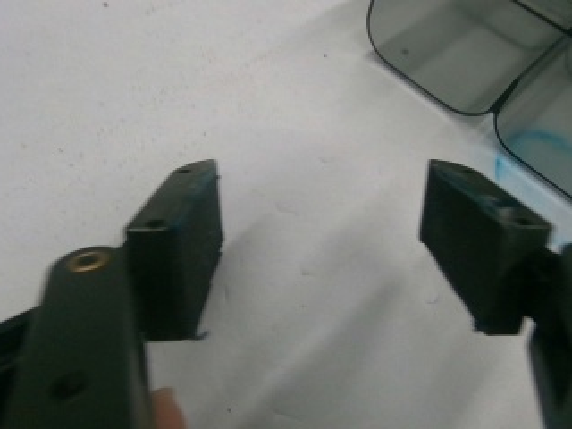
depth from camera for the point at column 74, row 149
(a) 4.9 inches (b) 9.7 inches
(a)
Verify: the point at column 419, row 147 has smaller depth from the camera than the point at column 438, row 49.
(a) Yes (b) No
(a)
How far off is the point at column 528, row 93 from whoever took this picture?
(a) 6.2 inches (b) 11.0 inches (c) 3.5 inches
(a)
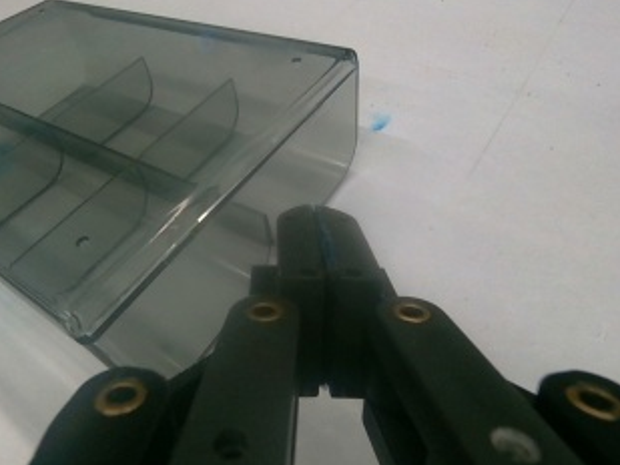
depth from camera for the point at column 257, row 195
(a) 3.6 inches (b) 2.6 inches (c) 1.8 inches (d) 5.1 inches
(d)
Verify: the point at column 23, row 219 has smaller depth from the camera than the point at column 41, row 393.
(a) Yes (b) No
(b)
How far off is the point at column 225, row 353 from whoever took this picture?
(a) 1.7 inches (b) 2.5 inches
(b)
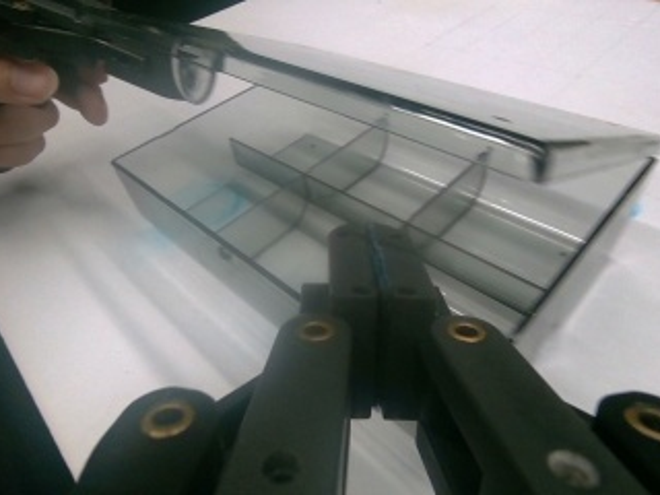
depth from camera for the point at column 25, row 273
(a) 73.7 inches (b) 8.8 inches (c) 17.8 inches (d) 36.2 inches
(b)
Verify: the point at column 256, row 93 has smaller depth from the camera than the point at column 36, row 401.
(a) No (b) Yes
(a)
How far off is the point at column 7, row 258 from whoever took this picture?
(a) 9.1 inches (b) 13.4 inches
(a)
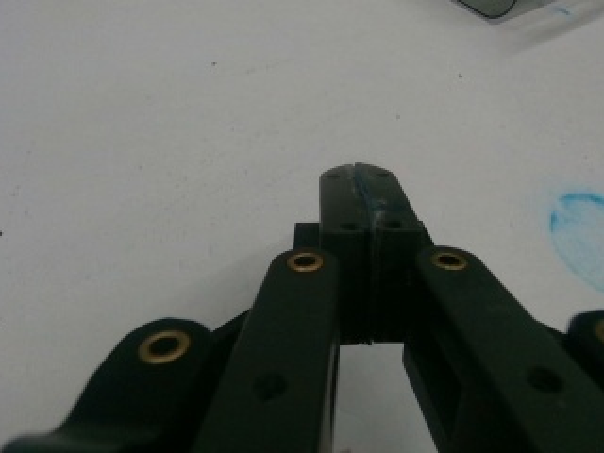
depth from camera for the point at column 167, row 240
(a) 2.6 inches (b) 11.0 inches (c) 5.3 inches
(c)
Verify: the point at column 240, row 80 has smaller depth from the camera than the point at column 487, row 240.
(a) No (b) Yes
(a)
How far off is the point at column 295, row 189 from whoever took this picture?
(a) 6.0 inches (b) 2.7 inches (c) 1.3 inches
(a)
